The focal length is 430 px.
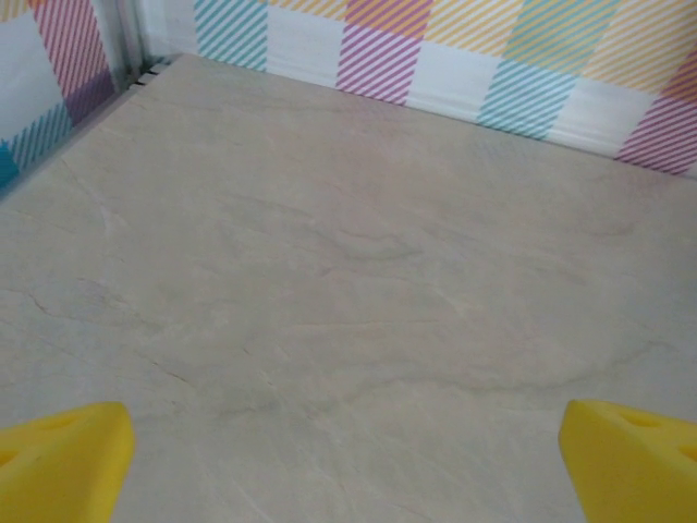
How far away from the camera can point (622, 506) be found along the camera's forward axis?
7.5 centimetres

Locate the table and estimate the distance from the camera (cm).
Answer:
(349, 272), 33.2 cm

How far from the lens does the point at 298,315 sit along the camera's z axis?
0.983 feet

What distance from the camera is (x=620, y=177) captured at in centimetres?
48.3

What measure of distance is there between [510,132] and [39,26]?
50.9cm

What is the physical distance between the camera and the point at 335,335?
0.293 m

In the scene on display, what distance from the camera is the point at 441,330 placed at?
0.308 m

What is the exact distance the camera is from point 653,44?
0.426 metres

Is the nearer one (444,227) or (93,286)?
(93,286)

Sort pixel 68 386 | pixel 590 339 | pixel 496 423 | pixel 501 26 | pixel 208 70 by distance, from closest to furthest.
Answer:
pixel 68 386 → pixel 496 423 → pixel 590 339 → pixel 501 26 → pixel 208 70

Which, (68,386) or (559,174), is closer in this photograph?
(68,386)

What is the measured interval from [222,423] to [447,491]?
13.2 centimetres

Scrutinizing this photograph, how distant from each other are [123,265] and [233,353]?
109mm

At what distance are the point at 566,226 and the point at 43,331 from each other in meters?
0.435

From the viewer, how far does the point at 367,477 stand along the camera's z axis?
0.236 meters

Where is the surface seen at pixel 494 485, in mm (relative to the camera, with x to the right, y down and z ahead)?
(87, 127, 242)

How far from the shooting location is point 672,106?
463mm

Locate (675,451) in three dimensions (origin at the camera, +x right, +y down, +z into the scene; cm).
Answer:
(5.3, 3.0, 6.7)
